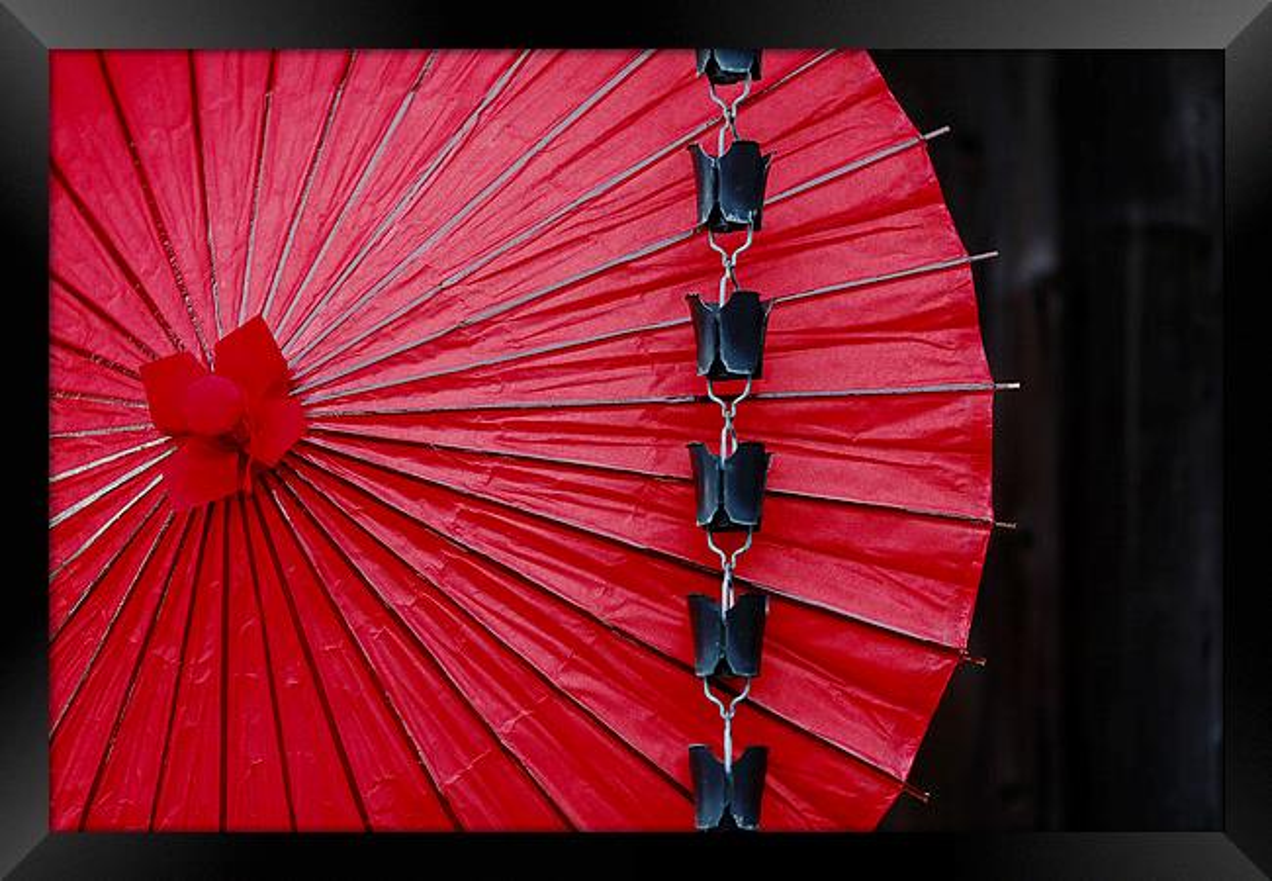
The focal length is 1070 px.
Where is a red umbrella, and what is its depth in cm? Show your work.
Location: (488, 443)
Opposite edges: (57, 443), (989, 443)
Size in pixels = 989 - 57 = 932 px
Actual size ~ 59.7 cm
Distance = focal length * actual size / size in pixels = 1070 * 59.7 / 932 = 68.5 cm
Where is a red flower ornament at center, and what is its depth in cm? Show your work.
Location: (224, 414)
Opposite edges: (179, 508), (267, 325)
Size in pixels = sqrt((267 - 179)**2 + (508 - 325)**2) = 203 px
Actual size ~ 12.5 cm
Distance = focal length * actual size / size in pixels = 1070 * 12.5 / 203 = 65.9 cm
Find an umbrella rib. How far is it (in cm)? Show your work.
Location: (666, 400)
Opposite edges: (308, 412), (1018, 382)
Size in pixels = sqrt((1018 - 308)**2 + (412 - 382)**2) = 711 px
Actual size ~ 45.1 cm
Distance = focal length * actual size / size in pixels = 1070 * 45.1 / 711 = 67.9 cm
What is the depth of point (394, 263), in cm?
69.1
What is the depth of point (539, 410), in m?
0.684
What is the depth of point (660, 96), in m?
0.686
